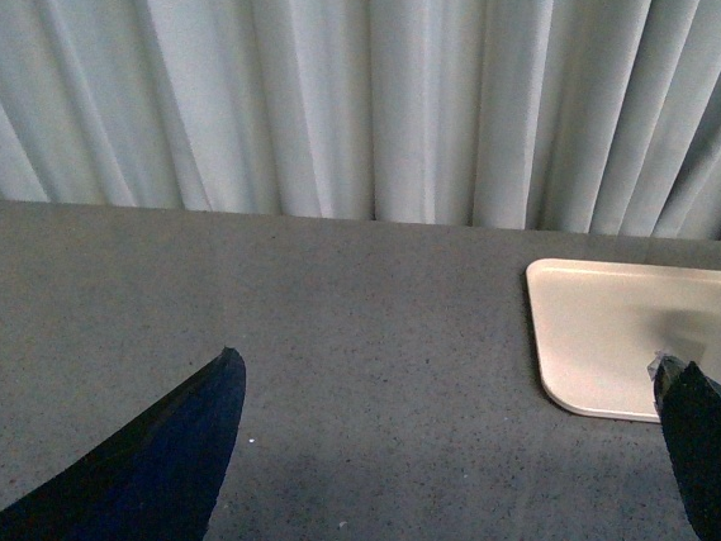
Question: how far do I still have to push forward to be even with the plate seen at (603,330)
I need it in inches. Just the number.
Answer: 12.3

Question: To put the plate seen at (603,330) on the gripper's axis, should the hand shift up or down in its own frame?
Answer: down

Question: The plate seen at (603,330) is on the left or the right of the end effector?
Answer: right

